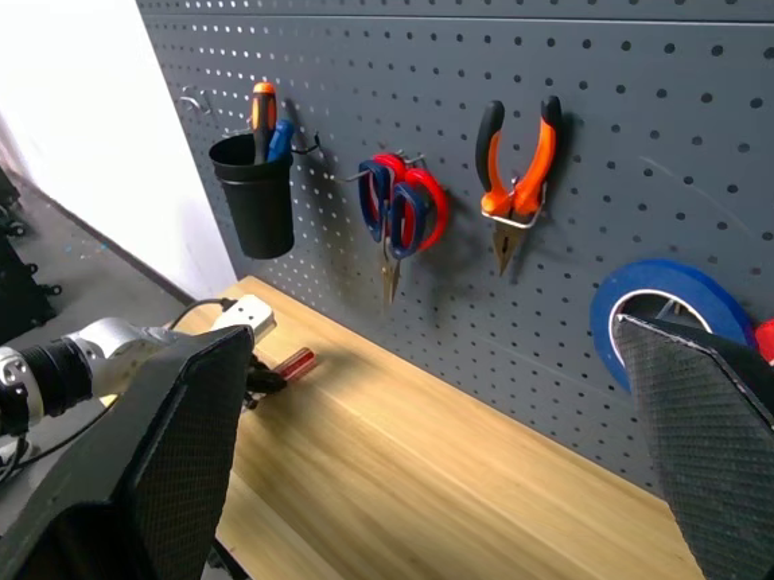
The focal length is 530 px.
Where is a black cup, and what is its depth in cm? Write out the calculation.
Pixel: (255, 187)
Opposite edges: (242, 134), (284, 254)
Apparent size = sqrt((284 - 242)**2 + (254 - 134)**2) = 127 px
True size ~ 13.2 cm
Depth = focal length * true size / apparent size = 530 * 13.2 / 127 = 55.1 cm
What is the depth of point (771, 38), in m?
0.248
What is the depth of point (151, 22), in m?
0.630
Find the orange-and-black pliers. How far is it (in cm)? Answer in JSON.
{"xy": [516, 207], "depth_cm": 38.3}
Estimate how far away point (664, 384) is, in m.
0.089
